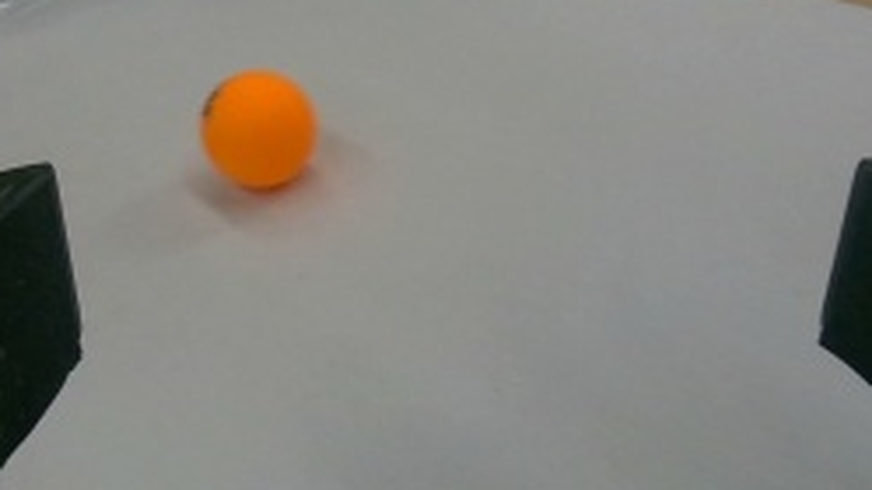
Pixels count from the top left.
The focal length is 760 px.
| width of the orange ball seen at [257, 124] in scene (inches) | 1.5 |
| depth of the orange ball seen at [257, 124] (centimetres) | 25.1 |
